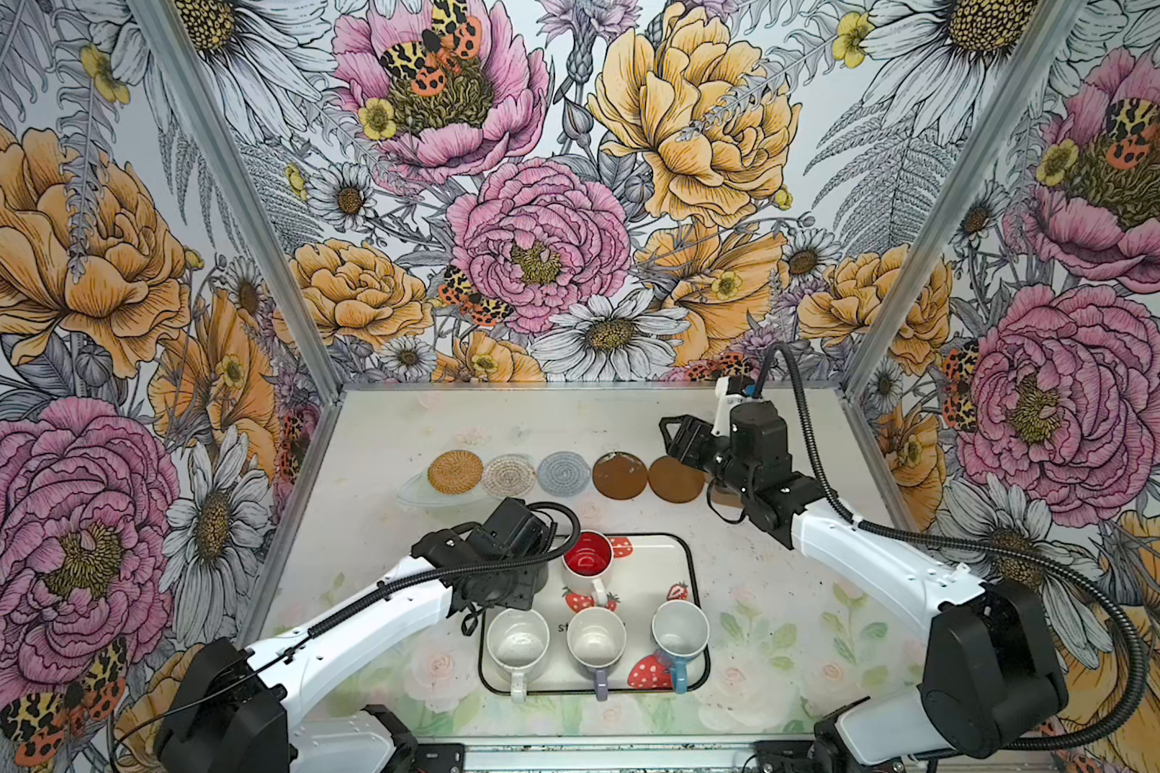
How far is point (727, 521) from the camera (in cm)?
74.6
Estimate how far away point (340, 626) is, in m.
0.477
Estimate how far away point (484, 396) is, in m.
1.280
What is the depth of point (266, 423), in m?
1.027
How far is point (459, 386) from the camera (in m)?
1.280
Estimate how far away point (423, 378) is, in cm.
128.2
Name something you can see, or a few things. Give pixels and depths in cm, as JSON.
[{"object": "white mug blue handle", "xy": [672, 622], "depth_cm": 80.1}]
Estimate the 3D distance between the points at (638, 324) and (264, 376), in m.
0.739
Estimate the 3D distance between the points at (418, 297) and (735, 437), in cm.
72.9
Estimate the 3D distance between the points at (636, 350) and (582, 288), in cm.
20.4
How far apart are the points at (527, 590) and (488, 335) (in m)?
0.627
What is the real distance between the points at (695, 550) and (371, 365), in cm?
82.1
